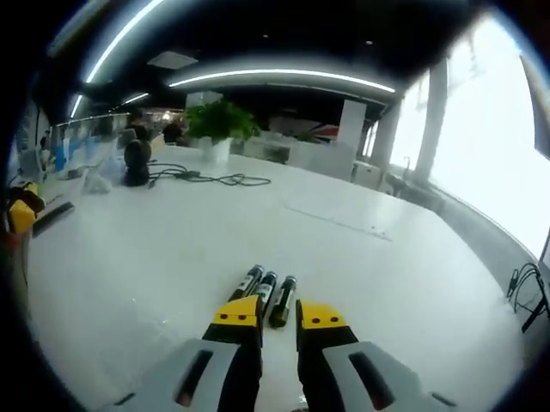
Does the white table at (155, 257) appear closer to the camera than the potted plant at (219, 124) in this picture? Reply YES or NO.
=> YES
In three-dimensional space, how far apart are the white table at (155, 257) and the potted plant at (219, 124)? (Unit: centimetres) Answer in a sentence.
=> The potted plant at (219, 124) lies at a distance from the white table at (155, 257) of about 66.2 centimetres.
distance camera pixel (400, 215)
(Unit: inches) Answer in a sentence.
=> In this image, the depth of pixel (400, 215) is roughly 22.9 inches.
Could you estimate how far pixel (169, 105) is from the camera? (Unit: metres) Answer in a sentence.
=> The estimated depth of pixel (169, 105) from the camera is 4.266 metres.
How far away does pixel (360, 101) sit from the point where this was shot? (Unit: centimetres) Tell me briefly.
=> The distance from the camera to pixel (360, 101) is 393.3 centimetres.
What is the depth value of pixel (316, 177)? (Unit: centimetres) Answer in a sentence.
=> Seen from the camera, pixel (316, 177) lies at a depth of 87.7 centimetres.
